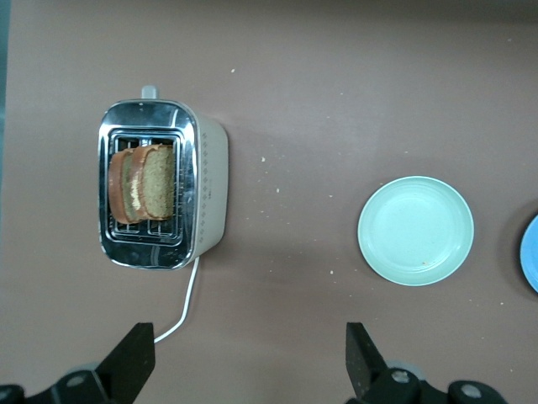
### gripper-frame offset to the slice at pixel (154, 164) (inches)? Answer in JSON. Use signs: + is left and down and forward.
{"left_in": 6.0, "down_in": -3.7, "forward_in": 11.6}

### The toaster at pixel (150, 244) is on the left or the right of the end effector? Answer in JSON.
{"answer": "left"}

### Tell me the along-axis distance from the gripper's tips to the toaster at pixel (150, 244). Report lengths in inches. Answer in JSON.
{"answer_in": 12.3}

